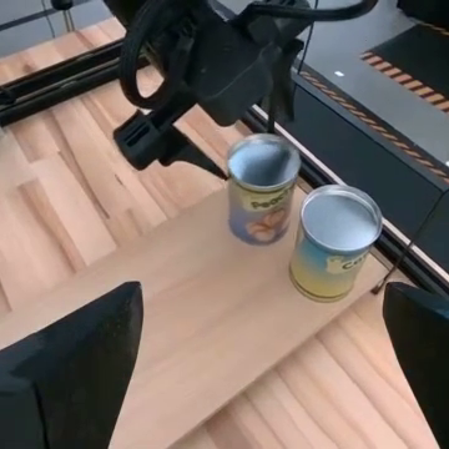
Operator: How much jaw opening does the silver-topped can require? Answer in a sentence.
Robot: That'd be about 6.4 centimetres.
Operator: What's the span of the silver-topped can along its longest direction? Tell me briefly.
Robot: About 11.6 centimetres.
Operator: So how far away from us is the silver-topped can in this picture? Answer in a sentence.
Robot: I'd say 36.3 centimetres.
